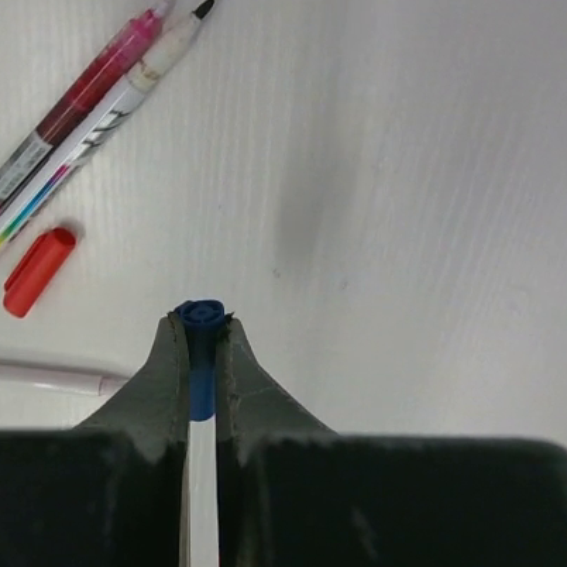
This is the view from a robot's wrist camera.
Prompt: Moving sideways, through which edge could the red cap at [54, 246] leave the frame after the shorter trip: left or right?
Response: left

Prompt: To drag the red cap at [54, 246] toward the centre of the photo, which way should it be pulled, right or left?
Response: right

